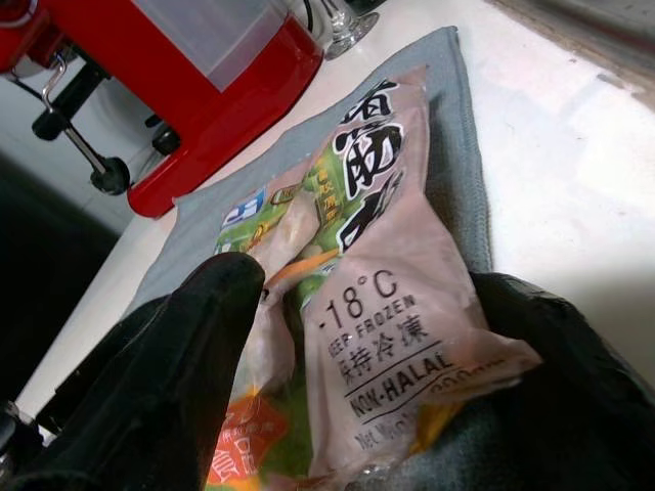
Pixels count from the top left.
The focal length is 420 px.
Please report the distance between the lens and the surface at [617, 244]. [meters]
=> 0.100
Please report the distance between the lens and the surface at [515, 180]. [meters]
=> 0.135
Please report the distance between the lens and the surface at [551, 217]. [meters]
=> 0.117
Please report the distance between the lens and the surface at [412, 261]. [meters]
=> 0.084
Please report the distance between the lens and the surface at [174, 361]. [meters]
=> 0.061
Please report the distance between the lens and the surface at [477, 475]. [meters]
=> 0.081
